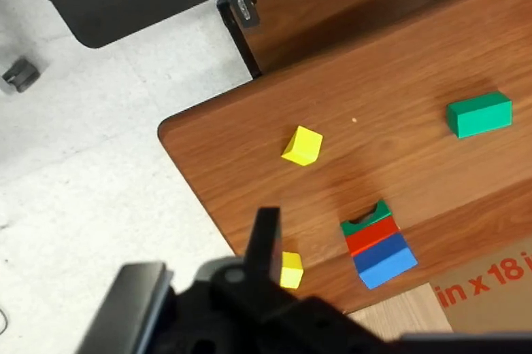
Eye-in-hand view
Prompt: is the blue block near (387, 259) over 7.8 cm wide
Response: no

Prompt: Can you estimate how long the blue block near (387, 259) is?
Response: Around 6.3 cm, longest side.

Prompt: Distance from the blue block near (387, 259) to the green block near (478, 115)?
Response: 18.3 cm

Prompt: width of the green block near (478, 115)?
Response: Maybe 3.9 cm.

Prompt: From end to end, how long is the green block near (478, 115)?
Response: My estimate is 6.9 cm.

